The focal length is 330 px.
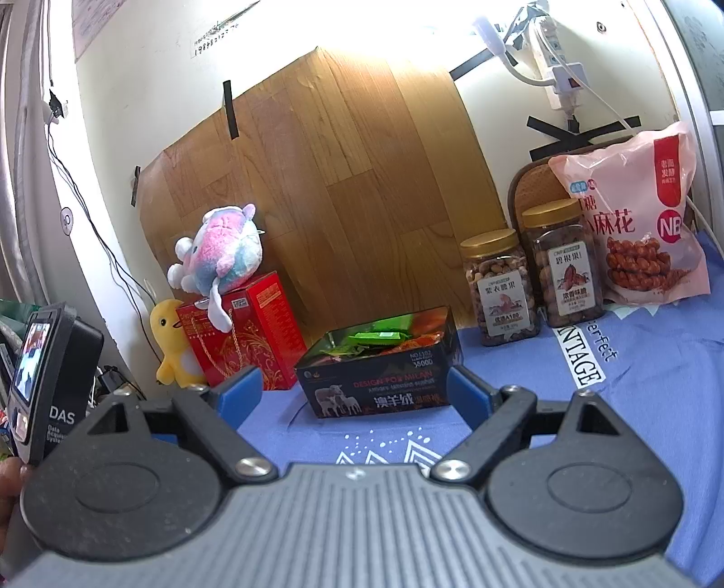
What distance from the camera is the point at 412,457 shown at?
0.312m

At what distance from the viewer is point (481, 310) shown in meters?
0.458

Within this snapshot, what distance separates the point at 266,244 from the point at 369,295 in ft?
0.729

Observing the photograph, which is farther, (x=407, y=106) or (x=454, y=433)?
(x=407, y=106)

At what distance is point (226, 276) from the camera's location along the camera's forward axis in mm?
527

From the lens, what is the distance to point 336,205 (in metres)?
0.562

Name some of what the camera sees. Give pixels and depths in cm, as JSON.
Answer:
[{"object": "wooden board", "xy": [326, 195], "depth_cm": 55.9}]

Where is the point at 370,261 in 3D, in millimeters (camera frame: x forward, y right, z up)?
(585, 31, 51)

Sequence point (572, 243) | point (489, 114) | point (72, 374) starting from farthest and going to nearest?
1. point (489, 114)
2. point (572, 243)
3. point (72, 374)

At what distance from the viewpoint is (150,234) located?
715 millimetres

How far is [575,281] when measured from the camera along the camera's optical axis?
383mm

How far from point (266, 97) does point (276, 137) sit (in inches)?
3.20

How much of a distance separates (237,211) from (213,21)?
0.437 m

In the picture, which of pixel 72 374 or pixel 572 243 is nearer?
pixel 72 374

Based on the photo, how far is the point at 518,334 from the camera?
442mm

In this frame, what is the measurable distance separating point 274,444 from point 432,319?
0.277 metres

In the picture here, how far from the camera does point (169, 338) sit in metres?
0.626

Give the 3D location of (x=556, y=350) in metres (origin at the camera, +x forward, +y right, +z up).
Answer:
(0.370, 0.261, -0.077)
